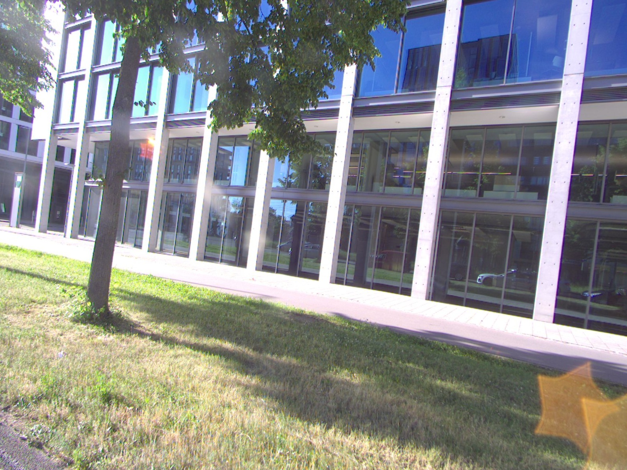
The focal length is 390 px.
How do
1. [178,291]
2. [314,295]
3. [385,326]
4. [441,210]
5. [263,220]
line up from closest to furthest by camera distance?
[385,326] < [178,291] < [314,295] < [441,210] < [263,220]

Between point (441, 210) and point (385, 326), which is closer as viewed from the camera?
point (385, 326)

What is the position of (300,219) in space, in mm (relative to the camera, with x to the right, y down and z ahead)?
(-699, -804, 20468)

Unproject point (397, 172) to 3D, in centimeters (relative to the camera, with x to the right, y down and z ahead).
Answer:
(354, -256, 1660)

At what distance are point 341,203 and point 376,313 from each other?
21.7 ft

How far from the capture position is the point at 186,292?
9.53 m

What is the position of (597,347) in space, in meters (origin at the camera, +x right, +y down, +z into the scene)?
(6.42, 2.47, 8.93)

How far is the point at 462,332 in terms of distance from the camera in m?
8.87

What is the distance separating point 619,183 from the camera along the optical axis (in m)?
22.1

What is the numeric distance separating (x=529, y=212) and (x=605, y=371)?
8.03m

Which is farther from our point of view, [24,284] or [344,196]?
[344,196]

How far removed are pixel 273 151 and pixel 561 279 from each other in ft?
37.9

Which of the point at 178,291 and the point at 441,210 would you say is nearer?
the point at 178,291

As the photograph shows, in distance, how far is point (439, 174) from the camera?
13702 millimetres

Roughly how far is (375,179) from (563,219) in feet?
27.7

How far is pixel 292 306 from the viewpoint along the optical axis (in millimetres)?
8783

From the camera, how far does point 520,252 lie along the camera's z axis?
14.1m

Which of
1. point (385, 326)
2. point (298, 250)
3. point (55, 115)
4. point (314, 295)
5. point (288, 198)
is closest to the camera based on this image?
point (385, 326)

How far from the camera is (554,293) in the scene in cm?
1176

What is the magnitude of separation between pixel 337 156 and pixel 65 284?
238 inches

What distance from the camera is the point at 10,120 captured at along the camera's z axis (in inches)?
1607

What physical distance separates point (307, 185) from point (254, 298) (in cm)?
1160

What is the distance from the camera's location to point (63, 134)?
26405 millimetres
